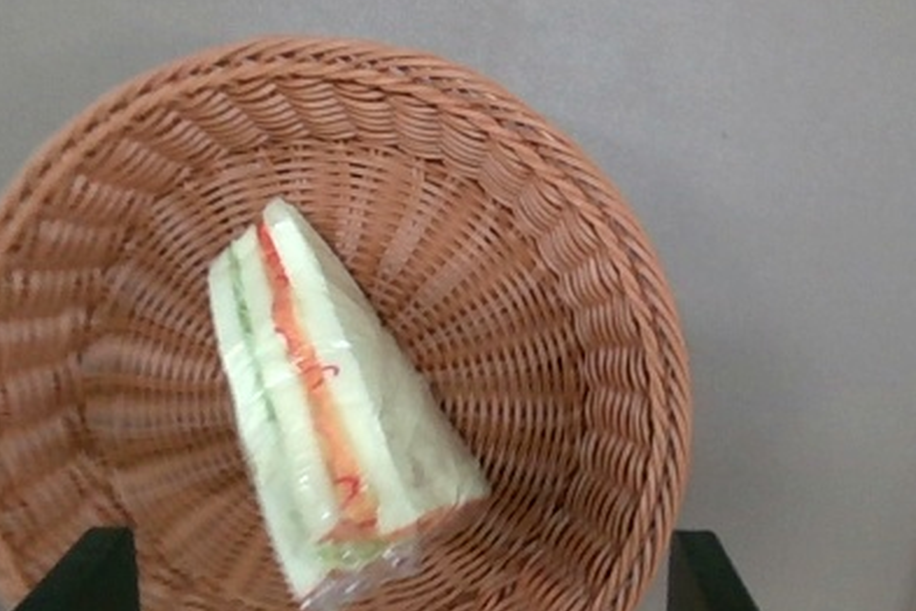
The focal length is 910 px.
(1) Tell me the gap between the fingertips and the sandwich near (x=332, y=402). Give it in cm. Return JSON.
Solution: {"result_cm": 14}
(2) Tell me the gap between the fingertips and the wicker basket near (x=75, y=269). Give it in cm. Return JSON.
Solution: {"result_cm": 27}
